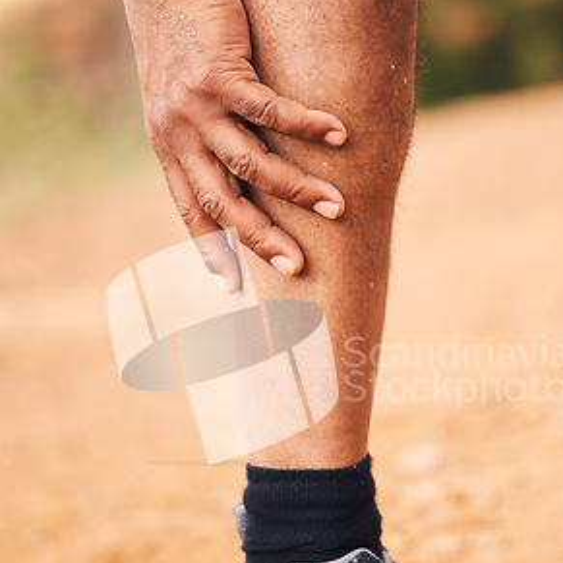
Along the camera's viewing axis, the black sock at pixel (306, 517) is 85.0 cm out.
